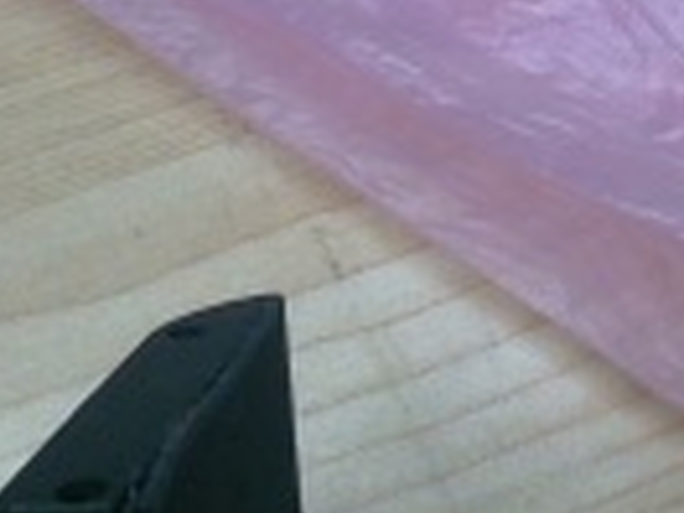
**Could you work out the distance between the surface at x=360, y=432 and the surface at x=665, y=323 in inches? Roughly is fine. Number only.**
2

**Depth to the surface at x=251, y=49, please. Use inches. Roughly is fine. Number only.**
7

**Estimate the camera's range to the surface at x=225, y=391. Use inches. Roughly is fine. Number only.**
4

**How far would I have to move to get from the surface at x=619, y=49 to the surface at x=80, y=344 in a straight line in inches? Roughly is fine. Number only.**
4

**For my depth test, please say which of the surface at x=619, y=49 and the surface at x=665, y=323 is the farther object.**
surface at x=619, y=49

